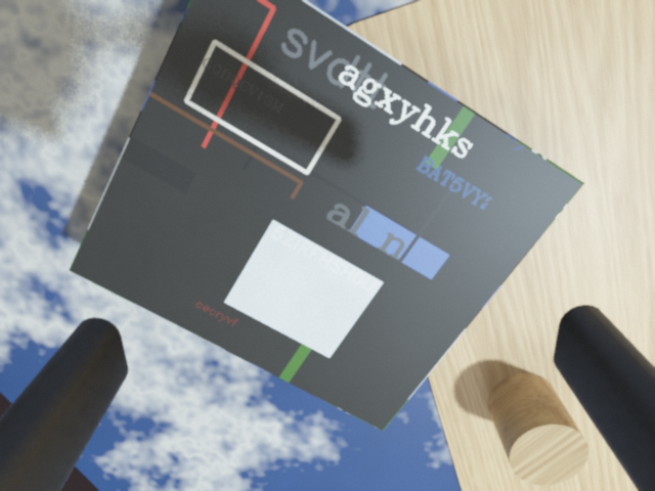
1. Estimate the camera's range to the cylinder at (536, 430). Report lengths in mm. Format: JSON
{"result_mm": 230}
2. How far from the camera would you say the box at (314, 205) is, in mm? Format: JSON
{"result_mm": 208}
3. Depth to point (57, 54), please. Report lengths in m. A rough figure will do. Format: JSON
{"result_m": 0.22}
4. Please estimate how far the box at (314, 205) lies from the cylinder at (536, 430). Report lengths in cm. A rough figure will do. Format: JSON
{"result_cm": 14}
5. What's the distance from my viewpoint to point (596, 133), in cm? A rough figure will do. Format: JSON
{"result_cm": 22}
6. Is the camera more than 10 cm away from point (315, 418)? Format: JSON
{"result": true}
